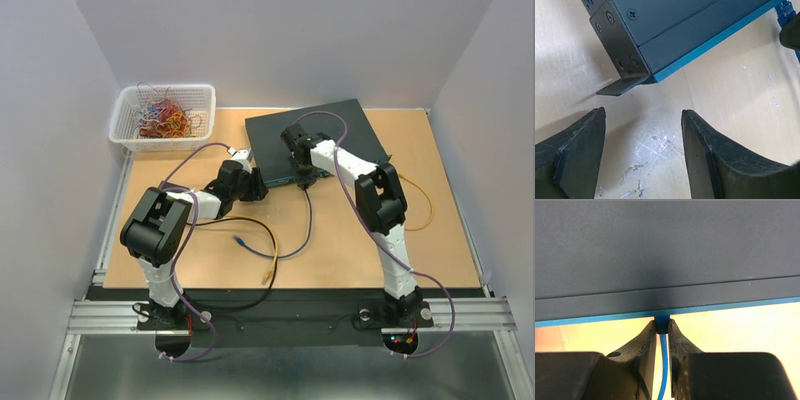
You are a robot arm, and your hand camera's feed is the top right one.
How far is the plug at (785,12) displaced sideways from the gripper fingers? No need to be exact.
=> Right by 4 inches.
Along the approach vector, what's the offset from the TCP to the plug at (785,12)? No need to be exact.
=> 4 inches.
